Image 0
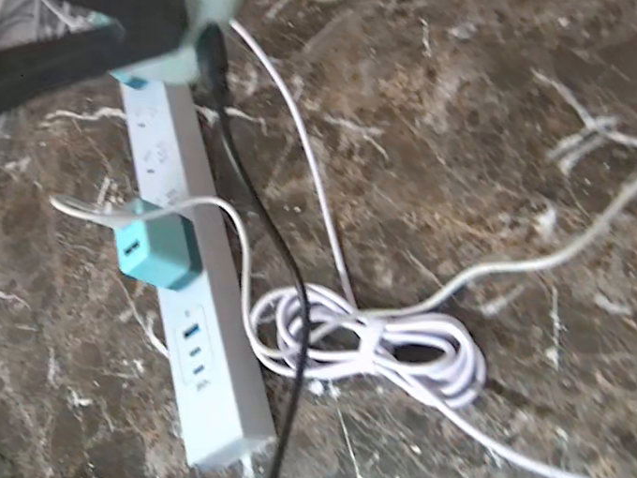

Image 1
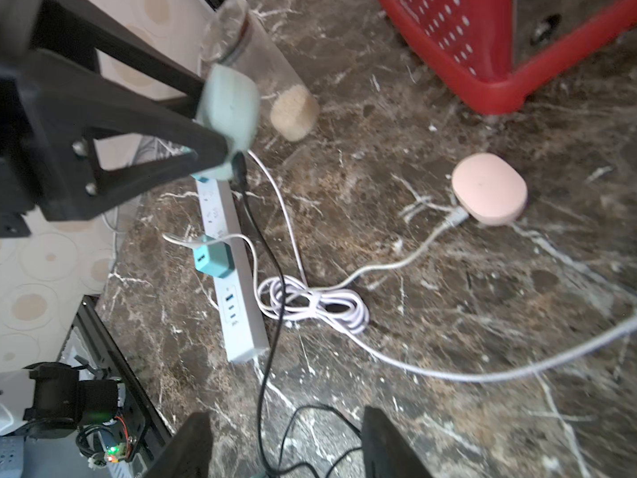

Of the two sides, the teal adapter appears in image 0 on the left.
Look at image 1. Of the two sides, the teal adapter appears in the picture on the left.
